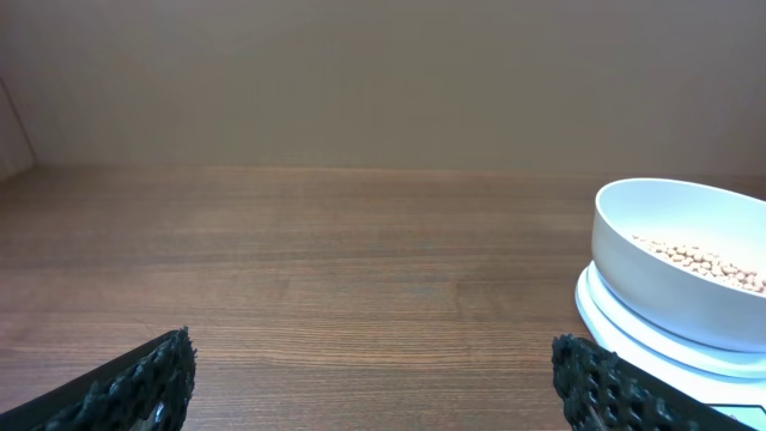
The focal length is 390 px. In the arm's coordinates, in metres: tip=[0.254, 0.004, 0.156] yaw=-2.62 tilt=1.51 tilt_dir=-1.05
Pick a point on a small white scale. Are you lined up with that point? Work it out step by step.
Small white scale: at (719, 376)
Going straight down, the gripper lands: below the image
Error right in the image ≈ 0.232 m
Error up in the image ≈ 0.108 m
Image right, in the arm's axes = (cos(yaw), sin(yaw)) = (cos(-2.62), sin(-2.62)) = (-0.867, -0.498)
Image up, in the arm's axes = (-sin(yaw), cos(yaw)) = (0.498, -0.867)
Move = error right × image right + error up × image up = 0.232 × (-0.867, -0.498) + 0.108 × (0.498, -0.867) = (-0.147, -0.209) m
New position = tip + move = (0.254, 0.004) + (-0.147, -0.209) = (0.107, -0.205) m
Distance to move = √((-0.147)² + (-0.209)²) = 0.256 m
Lined up (within 0.02 m)? 0.256 ≥ 0.02, so no
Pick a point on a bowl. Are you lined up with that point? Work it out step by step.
Bowl: at (674, 211)
Going straight down, the gripper lands: below the image
Error right in the image ≈ 0.269 m
Error up in the image ≈ 0.245 m
Image right, in the arm's axes = (cos(yaw), sin(yaw)) = (cos(-2.62), sin(-2.62)) = (-0.867, -0.498)
Image up, in the arm's axes = (-sin(yaw), cos(yaw)) = (0.498, -0.867)
Move = error right × image right + error up × image up = 0.269 × (-0.867, -0.498) + 0.245 × (0.498, -0.867) = (-0.111, -0.346) m
New position = tip + move = (0.254, 0.004) + (-0.111, -0.346) = (0.143, -0.342) m
Distance to move = √((-0.111)² + (-0.346)²) = 0.363 m
Lined up (within 0.02 m)? 0.363 ≥ 0.02, so no
